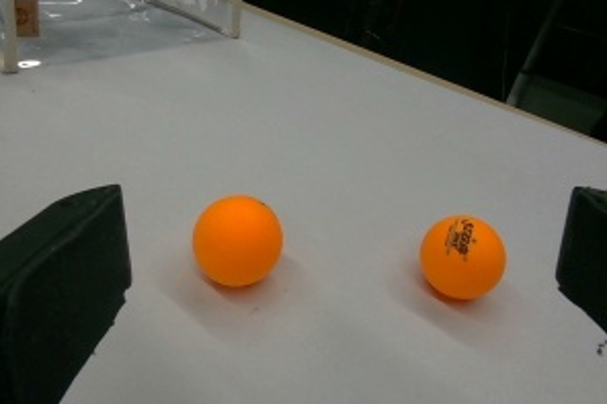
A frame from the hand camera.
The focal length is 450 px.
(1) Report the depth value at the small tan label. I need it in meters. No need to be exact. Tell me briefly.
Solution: 0.33 meters or so.
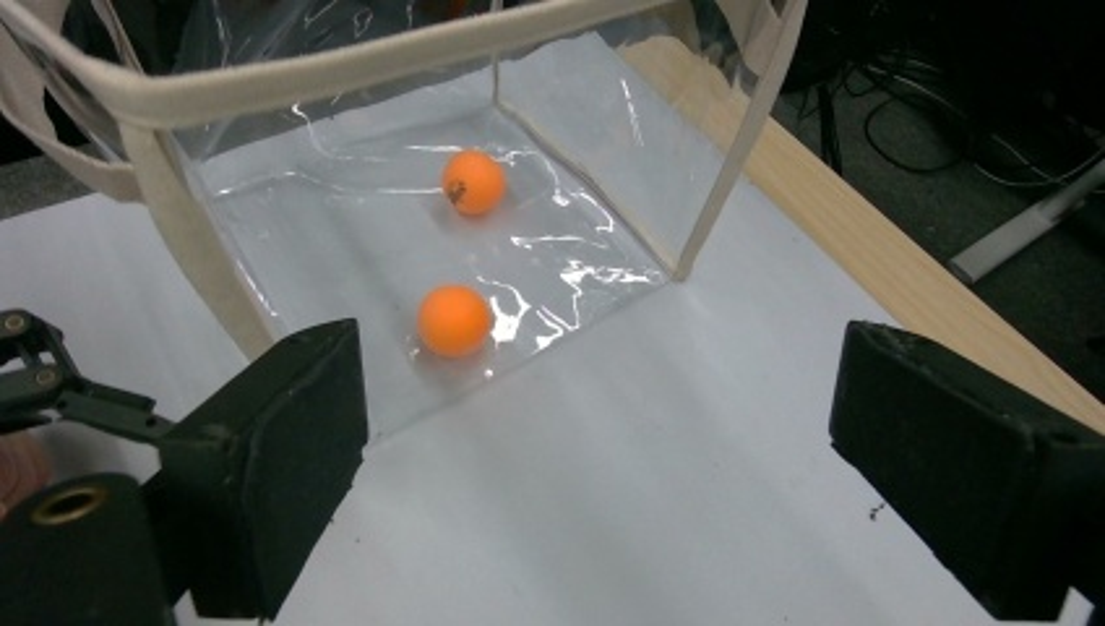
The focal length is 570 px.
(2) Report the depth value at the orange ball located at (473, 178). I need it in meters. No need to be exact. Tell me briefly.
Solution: 0.36 meters or so.
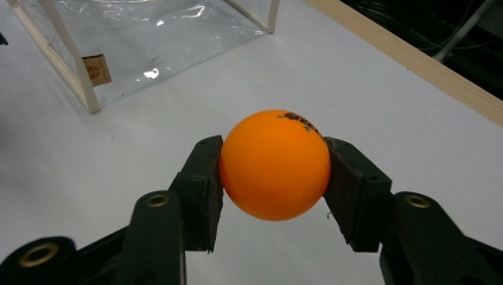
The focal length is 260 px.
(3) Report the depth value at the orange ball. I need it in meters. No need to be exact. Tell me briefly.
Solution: 0.07 meters or so.
